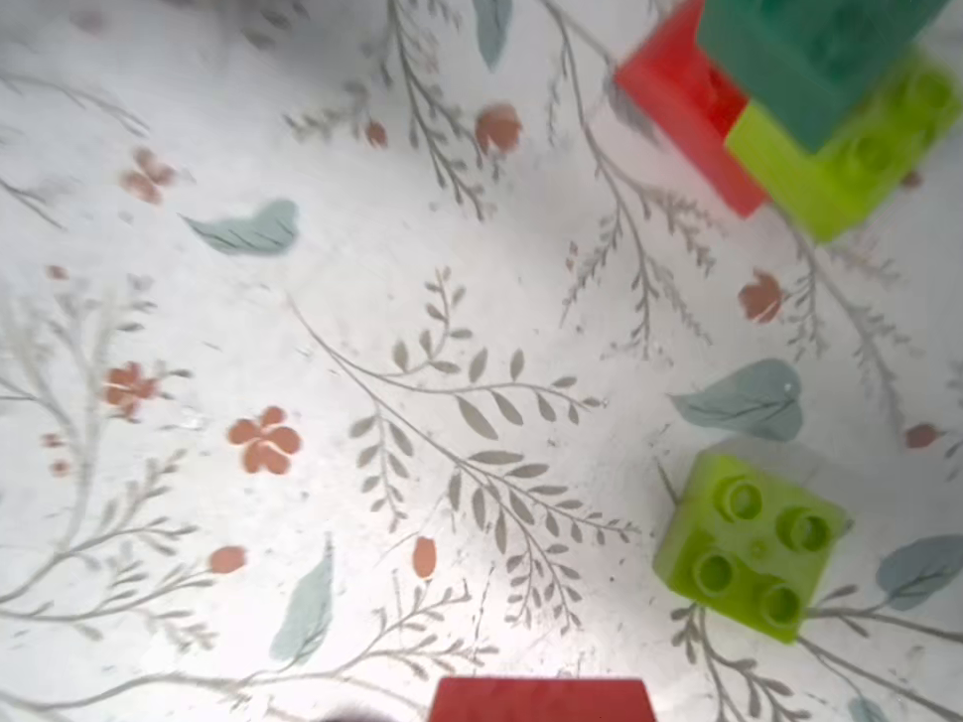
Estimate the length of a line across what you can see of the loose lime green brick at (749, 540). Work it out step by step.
Real size: about 3.2 cm
Edge pixels: (716, 612), (779, 477)
Size in pixels = sqrt((779 - 716)^2 + (612 - 477)^2) = 149 px
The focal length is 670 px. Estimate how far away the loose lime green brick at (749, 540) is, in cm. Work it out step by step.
Distance from the camera = focal length * real size / size in pixels = 670 * 3.2 / 149 = 14.4 cm
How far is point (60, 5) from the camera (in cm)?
16.4
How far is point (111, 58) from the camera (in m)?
0.164
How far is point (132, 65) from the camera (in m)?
0.164
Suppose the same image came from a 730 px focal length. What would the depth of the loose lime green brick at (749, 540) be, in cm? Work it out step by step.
Distance from the camera = focal length * real size / size in pixels = 730 * 3.2 / 149 = 15.7 cm
